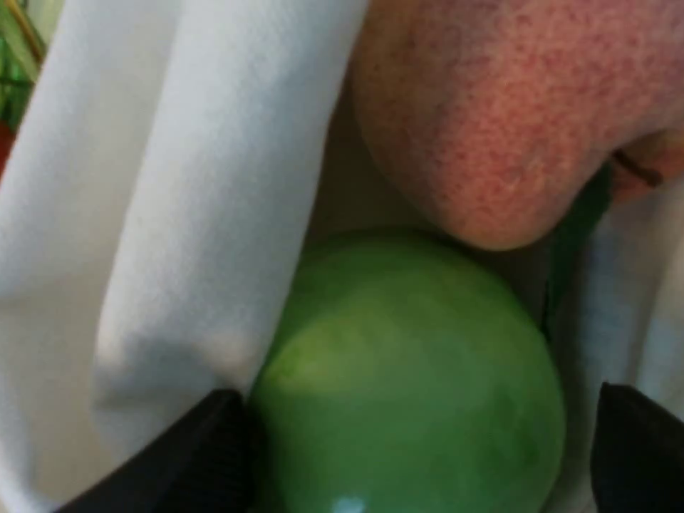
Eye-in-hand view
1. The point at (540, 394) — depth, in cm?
about 11.2 cm
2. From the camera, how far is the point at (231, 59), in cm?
about 8.5 cm
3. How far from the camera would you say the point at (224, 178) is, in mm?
about 87 mm
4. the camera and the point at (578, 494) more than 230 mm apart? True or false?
false
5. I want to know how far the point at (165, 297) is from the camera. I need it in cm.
about 9.3 cm
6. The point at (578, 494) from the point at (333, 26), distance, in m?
about 0.115 m
